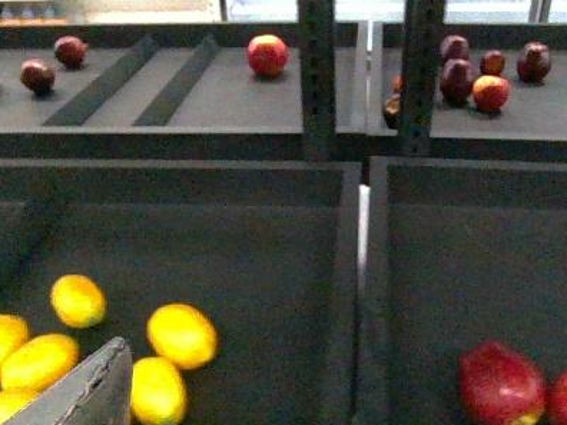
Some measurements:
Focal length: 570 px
**i wonder if the small yellow fruit @ (179, 329) is wider than 0.05 m
Reply YES or NO.**
YES.

**Range to the small yellow fruit @ (179, 329)? In m, please.**
Roughly 0.631 m.

